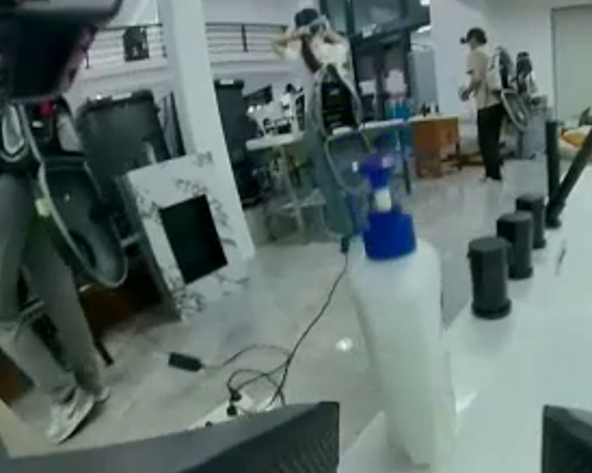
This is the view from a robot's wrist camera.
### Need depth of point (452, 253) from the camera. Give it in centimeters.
Approximately 185.4 centimeters

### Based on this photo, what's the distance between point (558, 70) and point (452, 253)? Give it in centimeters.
Approximately 513.6 centimeters

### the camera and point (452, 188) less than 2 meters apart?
No

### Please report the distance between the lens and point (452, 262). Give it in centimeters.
Approximately 176.0 centimeters

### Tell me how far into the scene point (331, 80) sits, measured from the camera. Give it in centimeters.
Approximately 206.2 centimeters

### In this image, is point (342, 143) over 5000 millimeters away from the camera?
No

